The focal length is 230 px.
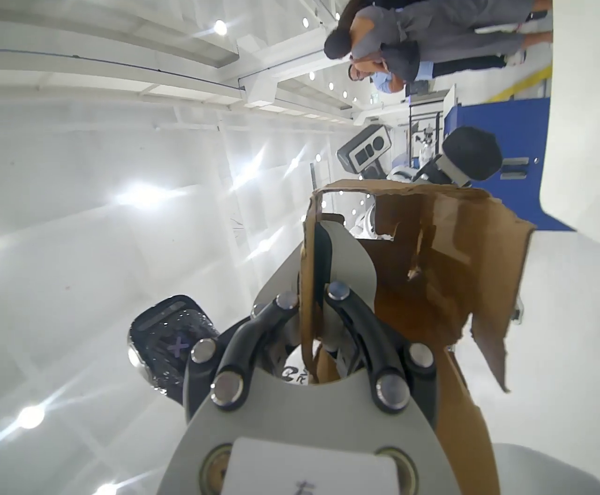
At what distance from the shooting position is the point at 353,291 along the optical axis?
88 millimetres

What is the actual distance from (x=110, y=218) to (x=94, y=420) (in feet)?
9.12

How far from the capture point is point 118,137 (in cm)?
302.8

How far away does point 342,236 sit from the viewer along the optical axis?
0.11 metres

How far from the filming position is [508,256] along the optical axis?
101mm

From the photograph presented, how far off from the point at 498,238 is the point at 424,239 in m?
0.06

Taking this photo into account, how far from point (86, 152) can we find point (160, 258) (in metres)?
1.77

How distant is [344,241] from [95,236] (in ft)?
13.33

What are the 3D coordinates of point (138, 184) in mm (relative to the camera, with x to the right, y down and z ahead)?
(-2666, -723, 3208)

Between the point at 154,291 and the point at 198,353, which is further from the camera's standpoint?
the point at 154,291

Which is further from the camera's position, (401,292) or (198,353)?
(401,292)

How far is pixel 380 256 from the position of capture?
0.19m

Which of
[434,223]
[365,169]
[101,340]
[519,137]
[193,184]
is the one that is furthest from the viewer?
[193,184]

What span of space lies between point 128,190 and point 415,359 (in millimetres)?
4178

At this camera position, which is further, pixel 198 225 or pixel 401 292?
pixel 198 225

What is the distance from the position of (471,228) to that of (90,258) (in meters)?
4.11

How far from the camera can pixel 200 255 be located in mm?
3880

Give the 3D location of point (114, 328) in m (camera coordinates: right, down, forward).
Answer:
(-2.842, 1.366, 2.893)

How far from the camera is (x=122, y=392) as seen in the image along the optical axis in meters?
2.84

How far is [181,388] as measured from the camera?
1.335 ft

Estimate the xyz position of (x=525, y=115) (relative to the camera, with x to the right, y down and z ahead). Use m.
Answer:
(0.942, -0.526, 0.976)

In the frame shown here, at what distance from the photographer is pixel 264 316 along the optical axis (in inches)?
3.20

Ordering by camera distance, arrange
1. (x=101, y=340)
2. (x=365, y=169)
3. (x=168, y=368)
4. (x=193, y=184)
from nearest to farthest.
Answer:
(x=365, y=169), (x=168, y=368), (x=101, y=340), (x=193, y=184)
